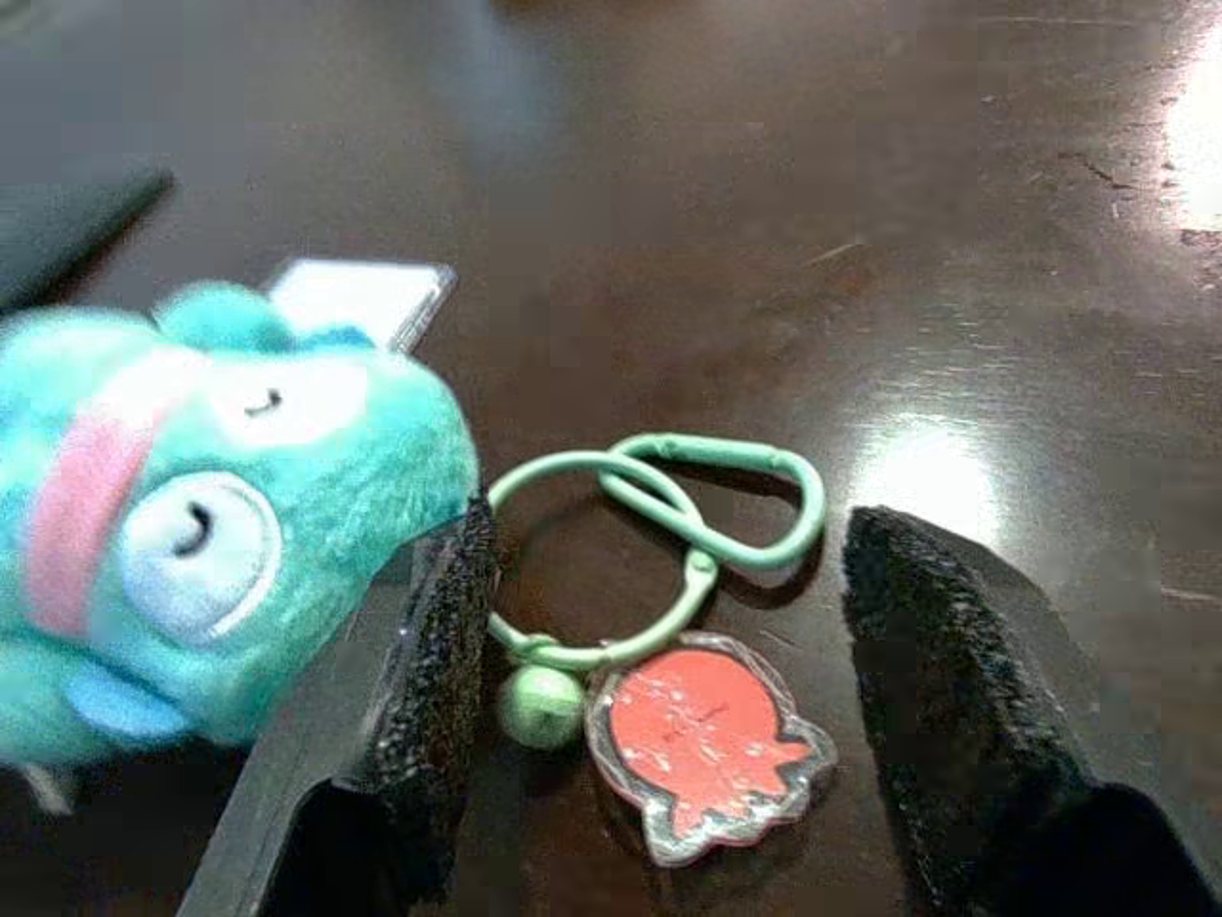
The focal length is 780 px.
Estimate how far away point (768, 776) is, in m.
0.093
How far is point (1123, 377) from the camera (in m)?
0.124
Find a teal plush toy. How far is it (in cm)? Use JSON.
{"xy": [214, 476], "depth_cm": 10.0}
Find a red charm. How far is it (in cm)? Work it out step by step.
Location: (697, 734)
Endpoints: (659, 655), (761, 836)
Apparent size = sqrt((761 - 659)**2 + (836 - 655)**2) = 208 px
Actual size ~ 2.5 cm
Depth = focal length * actual size / apparent size = 780 * 2.5 / 208 = 9.4 cm
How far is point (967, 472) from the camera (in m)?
0.120
